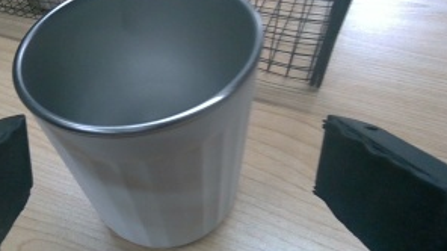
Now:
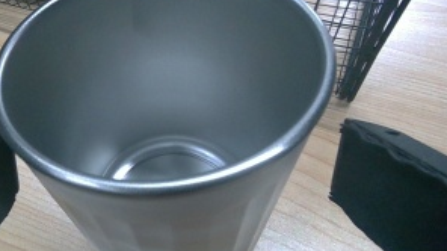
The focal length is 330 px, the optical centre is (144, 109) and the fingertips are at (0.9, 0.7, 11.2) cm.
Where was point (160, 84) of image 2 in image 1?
[147, 75]
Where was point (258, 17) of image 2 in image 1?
[218, 15]
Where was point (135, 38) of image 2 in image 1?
[123, 38]
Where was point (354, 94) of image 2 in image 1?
[320, 80]
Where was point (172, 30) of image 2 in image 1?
[154, 29]
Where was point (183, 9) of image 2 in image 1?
[160, 12]
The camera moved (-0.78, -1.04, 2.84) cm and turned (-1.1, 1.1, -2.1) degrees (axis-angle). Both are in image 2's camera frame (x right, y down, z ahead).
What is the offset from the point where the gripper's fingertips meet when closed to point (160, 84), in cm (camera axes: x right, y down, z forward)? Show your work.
Match in image 1: (147, 75)
Lens distortion: small
Corrected for the turn = (147, 75) rotated by (1.1, -1.1, 2.1) degrees = (142, 69)
Parallax in x = 142 - 160 = -18 px
Pixels from centre = 142 - 144 = -2 px
Depth = (focal length * move right - pixels from centre * move ahead) / parallax = (330 * (-0.78) - (-2) * 2.84) / (-18) = (-257.4 - (-5.68)) / (-18) = -251.72 / (-18) = 14.0 cm
Right of the camera = (x - centre x) * depth / focal length = (160 - 144) * 14.0 / 330 = 0.7 cm
Down from the camera = (y - centre y) * depth / focal length = (84 - 109) * 14.0 / 330 = -1.1 cm
From the fingertips = (right, down, depth) - fingertips = (0.7, -1.1, 14.0) - (0.9, 0.7, 11.2) = (-0.2, -1.8, 2.8) cm
Between the fingers? no
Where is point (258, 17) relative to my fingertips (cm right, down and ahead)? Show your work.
Match in image 1: (218, 15)
Lens distortion: small
Corrected for the turn = (218, 15) rotated by (1.1, -1.1, 2.1) degrees = (215, 11)
Parallax in x = 215 - 258 = -43 px
Pixels from centre = 215 - 144 = 71 px
Depth = (focal length * move right - pixels from centre * move ahead) / parallax = (330 * (-0.78) - 71 * 2.84) / (-43) = (-257.4 - 201.64) / (-43) = -459.04 / (-43) = 10.7 cm
Right of the camera = (x - centre x) * depth / focal length = (258 - 144) * 10.7 / 330 = 3.7 cm
Down from the camera = (y - centre y) * depth / focal length = (17 - 109) * 10.7 / 330 = -3.0 cm
From the fingertips = (right, down, depth) - fingertips = (3.7, -3.0, 10.7) - (0.9, 0.7, 11.2) = (2.8, -3.7, -0.5) cm
Between the fingers? no
